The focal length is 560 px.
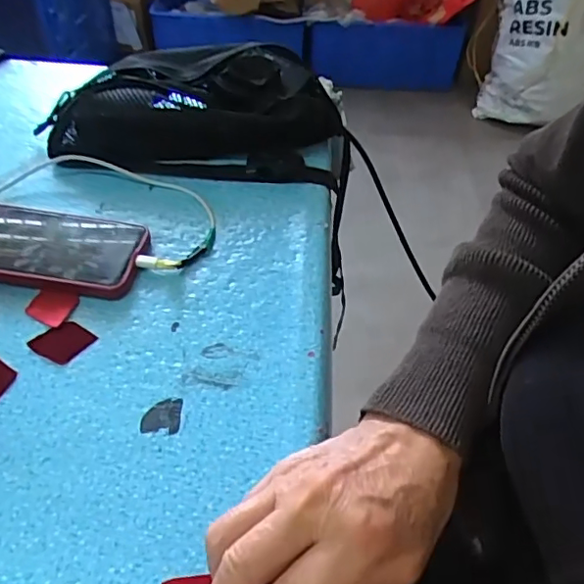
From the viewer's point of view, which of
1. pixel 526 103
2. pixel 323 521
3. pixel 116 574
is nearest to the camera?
pixel 323 521

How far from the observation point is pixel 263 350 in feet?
1.347

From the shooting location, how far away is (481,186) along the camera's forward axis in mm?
1729

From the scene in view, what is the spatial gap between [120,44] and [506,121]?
1.430 metres

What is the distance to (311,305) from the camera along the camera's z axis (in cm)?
43.8

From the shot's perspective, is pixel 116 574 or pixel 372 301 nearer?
pixel 116 574

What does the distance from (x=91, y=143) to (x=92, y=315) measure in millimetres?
192

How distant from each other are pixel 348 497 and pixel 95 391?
20.5 cm

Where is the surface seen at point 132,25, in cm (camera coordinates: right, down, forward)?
(-58.0, -96.8, 205.6)

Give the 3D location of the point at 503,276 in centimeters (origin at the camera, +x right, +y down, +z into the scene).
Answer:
(12.8, -0.9, 34.2)

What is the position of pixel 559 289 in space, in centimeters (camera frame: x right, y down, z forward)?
(11.1, -0.1, 23.5)

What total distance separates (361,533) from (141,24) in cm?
214.9

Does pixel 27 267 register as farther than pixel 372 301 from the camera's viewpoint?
No

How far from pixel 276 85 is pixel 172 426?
0.342 m

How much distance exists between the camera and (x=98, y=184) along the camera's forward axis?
1.732ft

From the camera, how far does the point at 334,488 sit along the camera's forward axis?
258mm

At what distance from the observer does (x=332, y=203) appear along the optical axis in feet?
1.775

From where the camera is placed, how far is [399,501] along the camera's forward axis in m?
0.264

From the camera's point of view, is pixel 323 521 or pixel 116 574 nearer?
pixel 323 521

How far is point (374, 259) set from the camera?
130.7cm

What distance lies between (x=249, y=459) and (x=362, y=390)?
0.894 meters

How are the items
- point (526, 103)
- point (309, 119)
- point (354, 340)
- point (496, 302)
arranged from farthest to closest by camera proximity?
point (526, 103), point (354, 340), point (309, 119), point (496, 302)

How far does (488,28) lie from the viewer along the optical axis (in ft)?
6.596
